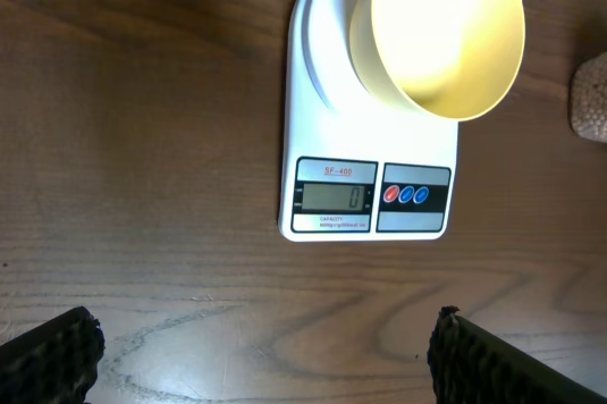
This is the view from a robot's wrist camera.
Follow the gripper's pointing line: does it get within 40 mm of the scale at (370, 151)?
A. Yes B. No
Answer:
B.
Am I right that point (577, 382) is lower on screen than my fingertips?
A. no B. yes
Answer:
B.
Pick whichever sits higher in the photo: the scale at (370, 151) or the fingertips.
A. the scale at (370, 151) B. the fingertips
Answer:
A.
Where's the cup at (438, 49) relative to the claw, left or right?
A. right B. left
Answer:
A.
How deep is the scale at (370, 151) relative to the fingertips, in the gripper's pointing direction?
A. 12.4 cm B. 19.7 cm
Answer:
B.
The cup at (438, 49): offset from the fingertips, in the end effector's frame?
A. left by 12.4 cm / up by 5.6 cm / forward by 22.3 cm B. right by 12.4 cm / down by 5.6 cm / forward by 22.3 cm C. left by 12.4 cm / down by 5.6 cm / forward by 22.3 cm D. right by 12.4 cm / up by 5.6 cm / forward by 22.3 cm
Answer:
D.
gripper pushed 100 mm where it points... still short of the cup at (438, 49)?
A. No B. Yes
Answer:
B.
